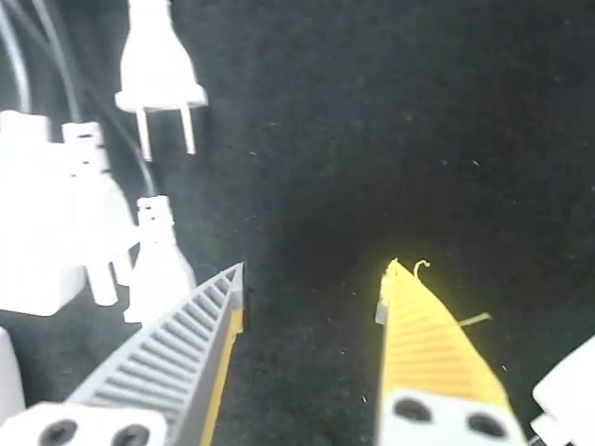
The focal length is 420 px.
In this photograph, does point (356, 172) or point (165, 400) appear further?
point (356, 172)

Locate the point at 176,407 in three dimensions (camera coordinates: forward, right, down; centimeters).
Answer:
(7.6, -2.0, 3.4)

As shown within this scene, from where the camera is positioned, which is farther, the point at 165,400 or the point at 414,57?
the point at 414,57

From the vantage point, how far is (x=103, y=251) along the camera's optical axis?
0.386 feet

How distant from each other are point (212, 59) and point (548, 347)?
15.3cm

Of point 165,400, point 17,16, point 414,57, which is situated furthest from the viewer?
point 414,57

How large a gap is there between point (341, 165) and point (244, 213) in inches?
1.40

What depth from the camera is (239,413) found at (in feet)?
0.502

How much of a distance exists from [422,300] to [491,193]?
0.058 metres

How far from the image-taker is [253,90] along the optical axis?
0.435ft

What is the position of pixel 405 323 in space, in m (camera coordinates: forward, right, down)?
(0.100, 0.028, 0.025)

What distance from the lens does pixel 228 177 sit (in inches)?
5.39

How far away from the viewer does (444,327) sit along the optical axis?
0.096 meters

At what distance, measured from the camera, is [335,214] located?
0.141 meters

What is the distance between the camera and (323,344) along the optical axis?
0.490 ft

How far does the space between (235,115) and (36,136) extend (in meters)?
0.056

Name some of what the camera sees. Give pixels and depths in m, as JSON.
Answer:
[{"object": "loose white plug", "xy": [158, 66], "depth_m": 0.117}, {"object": "white power block", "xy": [33, 241], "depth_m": 0.118}]

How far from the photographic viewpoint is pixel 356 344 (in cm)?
15.0
